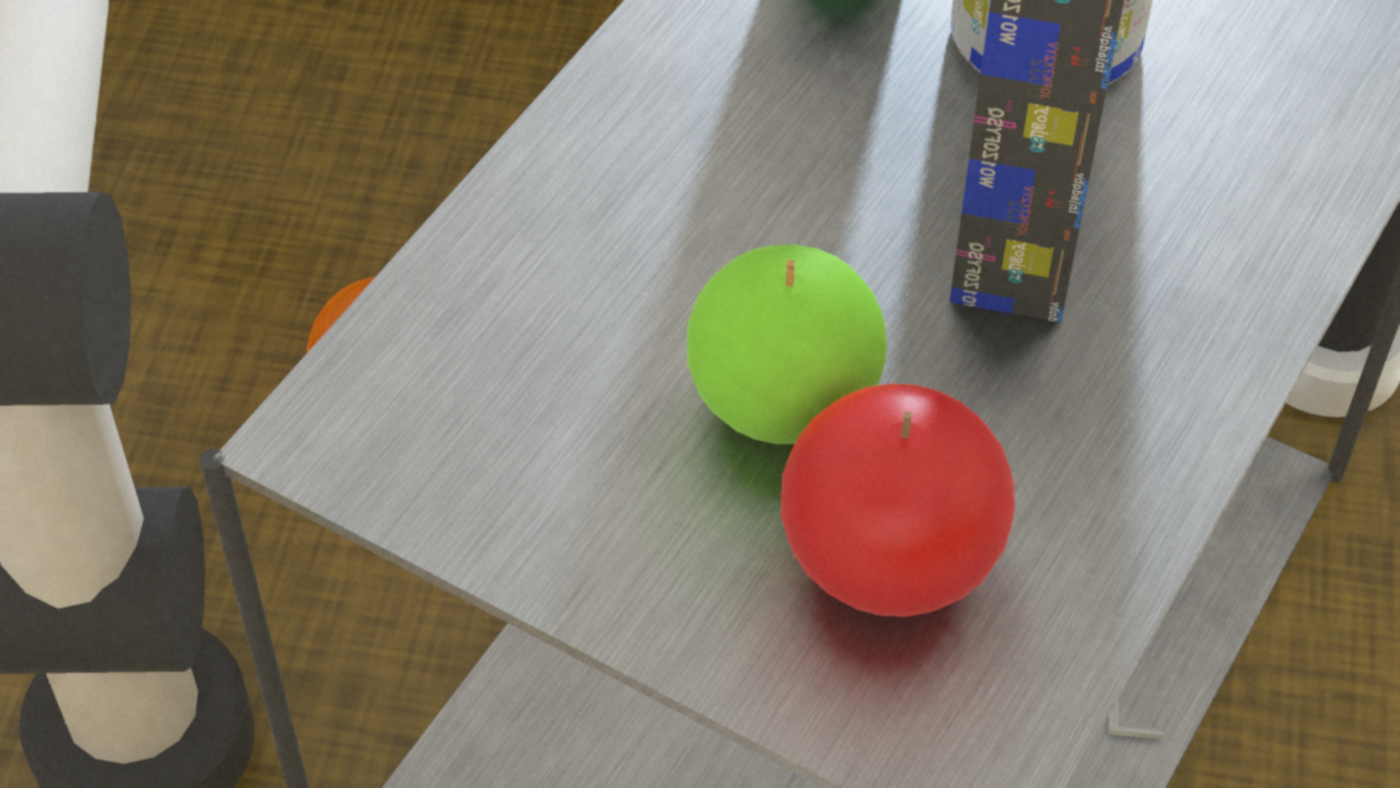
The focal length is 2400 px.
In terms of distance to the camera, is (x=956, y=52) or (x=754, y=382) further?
(x=956, y=52)

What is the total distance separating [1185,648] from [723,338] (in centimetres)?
42.2

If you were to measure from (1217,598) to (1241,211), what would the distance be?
302 mm

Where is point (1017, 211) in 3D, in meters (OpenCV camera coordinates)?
(0.105, -0.060, 0.792)

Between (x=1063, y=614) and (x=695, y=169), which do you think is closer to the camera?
(x=1063, y=614)

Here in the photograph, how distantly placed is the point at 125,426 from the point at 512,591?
1.563ft

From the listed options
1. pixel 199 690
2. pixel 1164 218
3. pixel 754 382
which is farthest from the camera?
pixel 199 690

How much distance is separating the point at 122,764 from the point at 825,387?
0.423 m

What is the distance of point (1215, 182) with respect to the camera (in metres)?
0.872

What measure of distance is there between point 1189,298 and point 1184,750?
0.300 meters

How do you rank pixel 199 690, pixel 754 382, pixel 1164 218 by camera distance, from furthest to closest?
pixel 199 690 → pixel 1164 218 → pixel 754 382

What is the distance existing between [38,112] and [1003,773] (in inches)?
16.90

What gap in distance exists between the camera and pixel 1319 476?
3.799 feet

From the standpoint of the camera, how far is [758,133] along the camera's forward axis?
0.886 m

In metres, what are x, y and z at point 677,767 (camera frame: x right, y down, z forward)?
(-0.010, 0.165, 1.058)

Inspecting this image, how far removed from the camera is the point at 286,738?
0.931 metres

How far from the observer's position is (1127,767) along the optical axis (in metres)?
1.060

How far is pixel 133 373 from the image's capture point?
1.200 m

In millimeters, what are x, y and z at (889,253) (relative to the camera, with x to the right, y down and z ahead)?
(67, -50, 850)

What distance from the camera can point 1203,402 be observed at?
2.657 feet

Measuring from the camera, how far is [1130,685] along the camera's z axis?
108.6 cm

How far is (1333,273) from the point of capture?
84.6 cm
